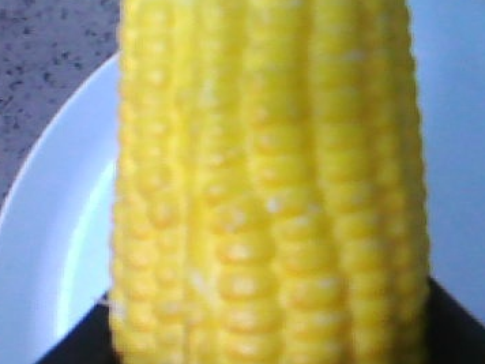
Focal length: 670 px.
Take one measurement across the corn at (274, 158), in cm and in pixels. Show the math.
True size ≈ 4.2 cm
Opposite edges: (119, 158), (421, 158)
Size in pixels = 421 − 119 = 302 px
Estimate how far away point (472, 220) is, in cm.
17.1
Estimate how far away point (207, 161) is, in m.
0.082
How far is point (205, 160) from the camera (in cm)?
8.2
